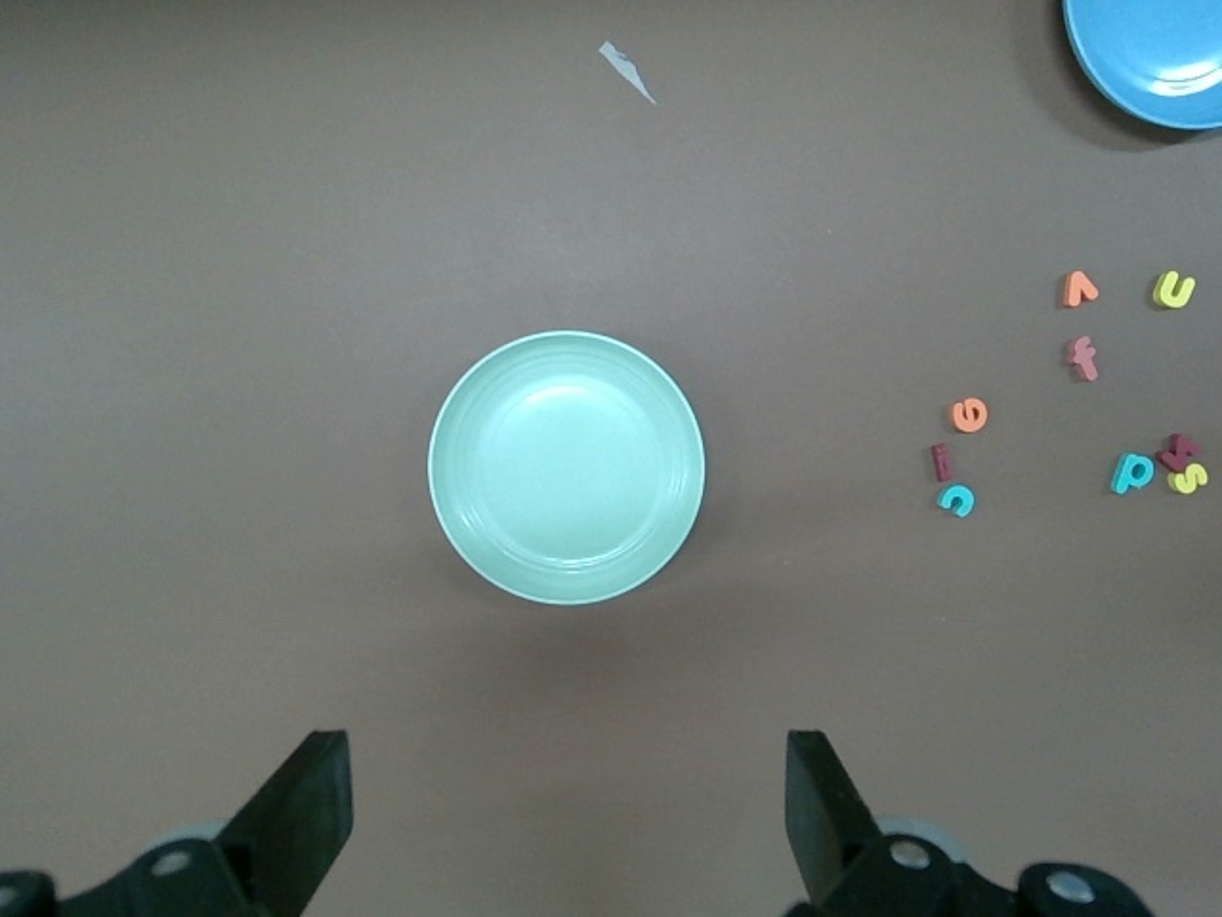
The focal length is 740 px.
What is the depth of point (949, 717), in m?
0.590
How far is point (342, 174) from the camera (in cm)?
52.6
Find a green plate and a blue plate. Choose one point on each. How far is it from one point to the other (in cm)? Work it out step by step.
Green plate: at (566, 469), depth: about 55.2 cm
Blue plate: at (1154, 58), depth: about 52.5 cm
Difference in the image plane: about 51.3 cm
Depth difference = 55.2 - 52.5 = 2.7 cm
Straight-line distance = sqrt(difference in the image plane^2 + depth difference^2) = sqrt(51.3^2 + 2.7^2) = 51.4 cm
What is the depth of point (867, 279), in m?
0.545
